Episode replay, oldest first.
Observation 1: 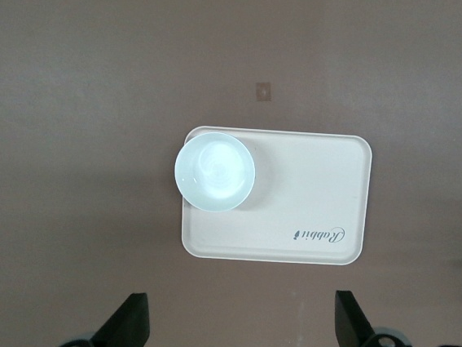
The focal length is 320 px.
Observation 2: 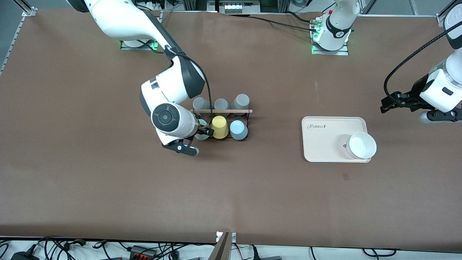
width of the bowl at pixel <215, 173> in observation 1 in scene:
5 inches
